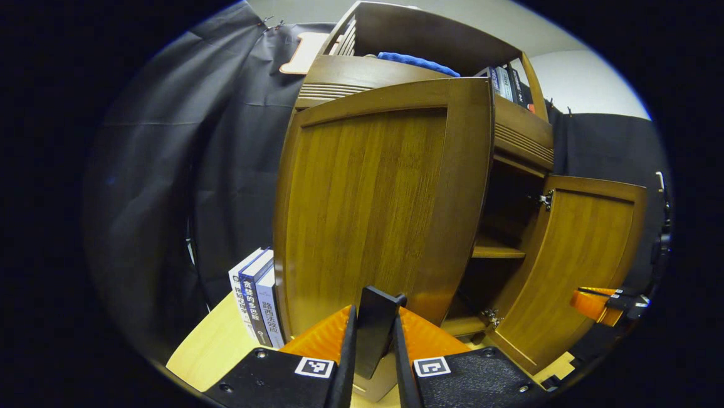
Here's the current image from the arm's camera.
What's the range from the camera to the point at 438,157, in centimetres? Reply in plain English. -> The camera is 12.2 cm from the point at 438,157.
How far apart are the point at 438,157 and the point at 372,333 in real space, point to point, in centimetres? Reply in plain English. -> That's roughly 14.9 cm.
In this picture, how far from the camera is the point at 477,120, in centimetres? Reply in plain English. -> That's 9.7 cm.
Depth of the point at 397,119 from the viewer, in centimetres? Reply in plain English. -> Around 14.5 cm.
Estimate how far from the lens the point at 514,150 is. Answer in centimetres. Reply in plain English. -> Estimated at 29.5 cm.
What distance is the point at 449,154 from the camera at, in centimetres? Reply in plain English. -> Roughly 11.3 cm from the viewpoint.
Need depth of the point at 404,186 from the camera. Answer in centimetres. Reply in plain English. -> I'd estimate 14.1 cm.
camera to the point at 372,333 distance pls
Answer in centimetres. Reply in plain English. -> That's 11.8 cm.
